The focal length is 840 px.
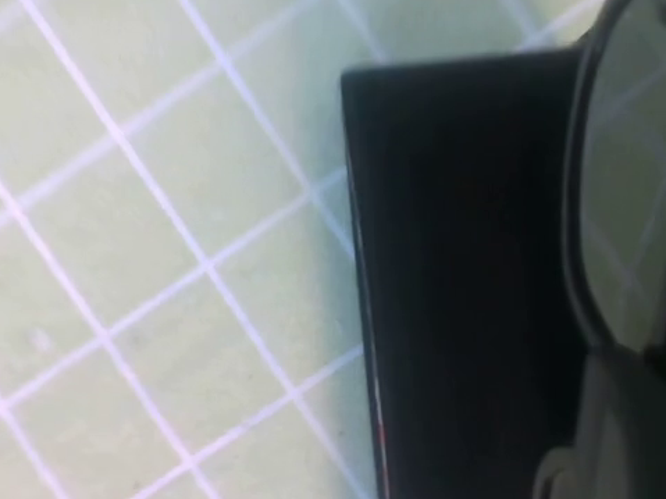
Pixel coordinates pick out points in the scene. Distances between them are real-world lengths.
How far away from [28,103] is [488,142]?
140 millimetres

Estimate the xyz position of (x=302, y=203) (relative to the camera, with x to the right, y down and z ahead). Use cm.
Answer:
(-0.9, -1.4, 25.6)

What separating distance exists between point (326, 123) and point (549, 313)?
0.086 metres

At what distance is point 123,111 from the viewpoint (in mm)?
258

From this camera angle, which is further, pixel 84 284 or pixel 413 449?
pixel 84 284

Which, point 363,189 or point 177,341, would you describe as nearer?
point 363,189

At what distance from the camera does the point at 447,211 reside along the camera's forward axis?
0.767 ft

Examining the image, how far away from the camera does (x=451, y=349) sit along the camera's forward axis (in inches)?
9.27

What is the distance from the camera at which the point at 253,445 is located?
0.261 meters

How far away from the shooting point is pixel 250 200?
10.12 inches

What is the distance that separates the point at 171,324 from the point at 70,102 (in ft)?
0.244

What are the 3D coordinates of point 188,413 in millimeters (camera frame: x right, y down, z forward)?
(-45, 51, 262)

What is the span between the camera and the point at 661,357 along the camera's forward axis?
0.112 metres

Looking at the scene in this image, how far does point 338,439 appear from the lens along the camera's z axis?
0.259m

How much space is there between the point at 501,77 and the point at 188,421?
0.139m

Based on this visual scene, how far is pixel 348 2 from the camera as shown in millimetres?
254
